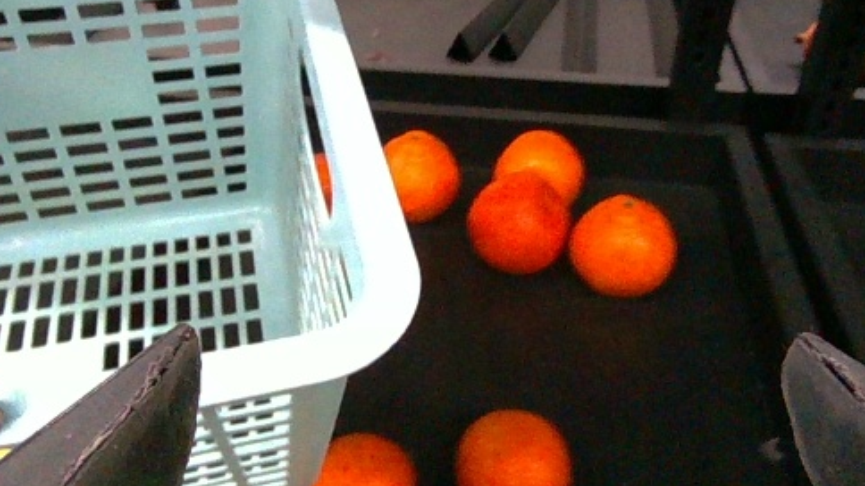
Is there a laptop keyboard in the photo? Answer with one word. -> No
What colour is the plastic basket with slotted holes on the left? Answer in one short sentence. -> The basket is a pale mint green.
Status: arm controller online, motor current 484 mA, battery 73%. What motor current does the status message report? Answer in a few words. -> 484 mA
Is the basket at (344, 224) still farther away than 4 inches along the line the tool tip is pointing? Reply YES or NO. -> YES
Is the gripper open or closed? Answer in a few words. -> The gripper is open.
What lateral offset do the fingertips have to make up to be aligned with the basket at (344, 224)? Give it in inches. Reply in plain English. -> Close to 1.6 inches to the left.
